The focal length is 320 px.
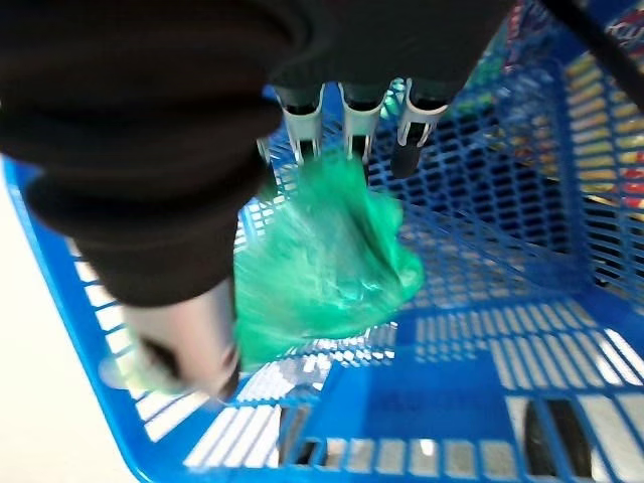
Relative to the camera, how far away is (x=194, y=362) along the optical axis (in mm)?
101

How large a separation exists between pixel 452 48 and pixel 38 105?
0.287 ft

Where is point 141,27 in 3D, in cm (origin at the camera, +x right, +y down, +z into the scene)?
(-2.3, -3.1, 4.3)

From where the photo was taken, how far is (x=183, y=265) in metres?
0.076

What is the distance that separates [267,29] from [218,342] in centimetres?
8.5

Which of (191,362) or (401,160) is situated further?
(401,160)

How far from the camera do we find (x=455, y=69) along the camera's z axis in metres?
0.088

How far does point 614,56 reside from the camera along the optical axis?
0.298 feet

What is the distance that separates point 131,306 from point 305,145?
11.2 cm

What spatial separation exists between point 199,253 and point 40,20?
4.7 centimetres

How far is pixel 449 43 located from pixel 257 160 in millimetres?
54

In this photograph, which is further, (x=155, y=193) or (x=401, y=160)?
(x=401, y=160)

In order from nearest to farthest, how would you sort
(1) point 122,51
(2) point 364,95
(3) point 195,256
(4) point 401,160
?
(1) point 122,51 → (3) point 195,256 → (2) point 364,95 → (4) point 401,160

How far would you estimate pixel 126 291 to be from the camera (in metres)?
0.079

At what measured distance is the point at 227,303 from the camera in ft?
0.324

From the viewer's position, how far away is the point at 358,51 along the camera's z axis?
78 mm

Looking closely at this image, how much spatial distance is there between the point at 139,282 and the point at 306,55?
0.222ft

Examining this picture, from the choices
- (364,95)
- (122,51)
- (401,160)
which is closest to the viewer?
(122,51)

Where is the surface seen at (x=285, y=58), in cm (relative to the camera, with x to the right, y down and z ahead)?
(-0.4, -4.1, 6.6)

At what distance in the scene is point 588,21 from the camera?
92 mm

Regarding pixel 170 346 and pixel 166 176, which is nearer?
pixel 166 176

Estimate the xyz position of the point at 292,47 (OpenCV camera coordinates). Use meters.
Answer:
(-0.003, -0.043, 0.066)

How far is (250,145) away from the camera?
0.063 m
